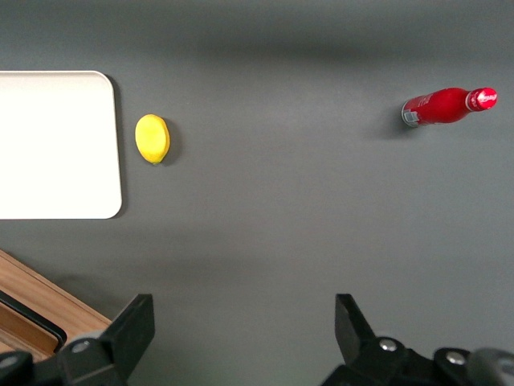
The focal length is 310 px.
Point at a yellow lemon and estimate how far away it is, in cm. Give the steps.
Location: (152, 134)
Edges: (152, 114), (152, 163)
Size in pixels = 163 - 114 = 49 px
True size ≈ 8.6 cm
Depth = focal length * true size / size in pixels = 310 * 8.6 / 49 = 54.4 cm
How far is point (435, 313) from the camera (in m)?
0.640
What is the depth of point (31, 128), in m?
0.567
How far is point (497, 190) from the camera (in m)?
0.602
